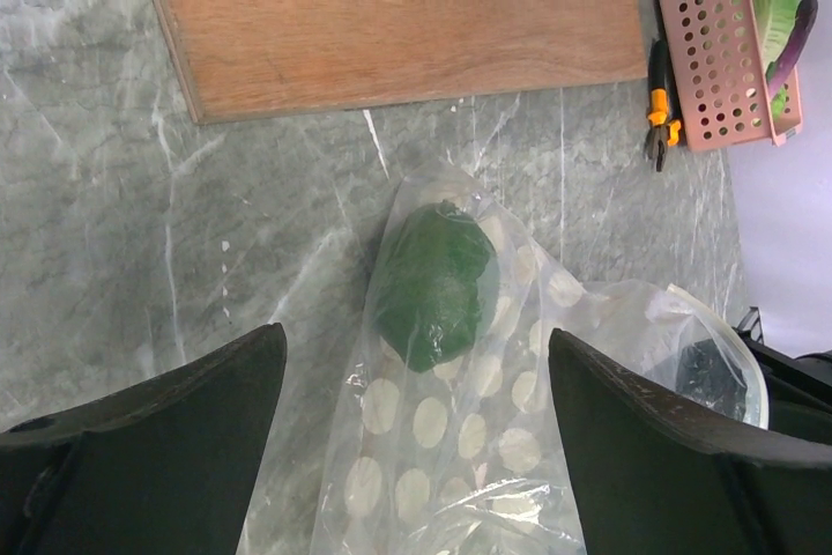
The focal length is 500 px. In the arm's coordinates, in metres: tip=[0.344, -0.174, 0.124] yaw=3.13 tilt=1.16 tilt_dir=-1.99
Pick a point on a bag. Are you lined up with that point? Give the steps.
Bag: pixel (446, 485)
Going straight down, the gripper lands at: (259, 336)
Gap right in the image: about 0.126 m
Gap up in the image: about -0.091 m
Image right, in the arm's axes = (cos(yaw), sin(yaw)) = (cos(3.13), sin(3.13)) = (-1.000, 0.012)
Image up, in the arm's axes = (-sin(yaw), cos(yaw)) = (-0.012, -1.000)
Move = gap right * image right + gap up * image up = 0.126 * (-1.000, 0.012) + (-0.091) * (-0.012, -1.000) = (-0.125, 0.093) m
New position = tip + move = (0.344, -0.174) + (-0.125, 0.093) = (0.219, -0.081) m
Length of the move = sqrt((-0.125)^2 + 0.093^2) = 0.156 m
Lined up (within 0.02 m)? 0.156 >= 0.02, so no
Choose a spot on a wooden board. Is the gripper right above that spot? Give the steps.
Wooden board: pixel (273, 57)
Going straight down, the gripper lands at: (259, 336)
Gap right in the image: about -0.009 m (measured parallel to the ground, though from here the point appears right of the landing spot)
Gap up in the image: about 0.127 m
Image right, in the arm's axes = (cos(yaw), sin(yaw)) = (cos(3.13), sin(3.13)) = (-1.000, 0.012)
Image up, in the arm's axes = (-sin(yaw), cos(yaw)) = (-0.012, -1.000)
Move = gap right * image right + gap up * image up = -0.009 * (-1.000, 0.012) + 0.127 * (-0.012, -1.000) = (0.007, -0.127) m
New position = tip + move = (0.344, -0.174) + (0.007, -0.127) = (0.351, -0.301) m
Length of the move = sqrt(0.007^2 + (-0.127)^2) = 0.127 m
Lined up (within 0.02 m)? 0.127 >= 0.02, so no
